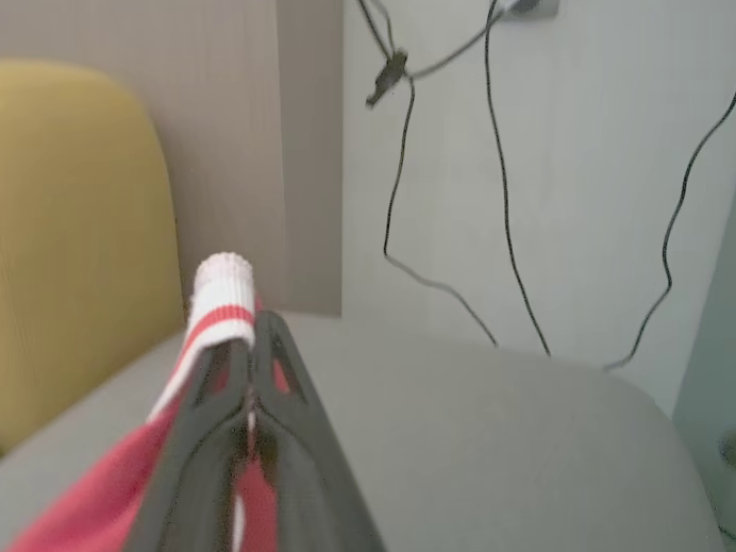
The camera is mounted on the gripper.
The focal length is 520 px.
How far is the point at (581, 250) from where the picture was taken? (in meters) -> Estimated at 0.815 m.
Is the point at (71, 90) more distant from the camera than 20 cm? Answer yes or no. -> Yes
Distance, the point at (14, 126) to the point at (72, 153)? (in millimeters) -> approx 68 mm
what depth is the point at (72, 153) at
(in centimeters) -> It's about 51.3 cm away.
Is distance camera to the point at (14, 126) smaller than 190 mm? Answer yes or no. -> No
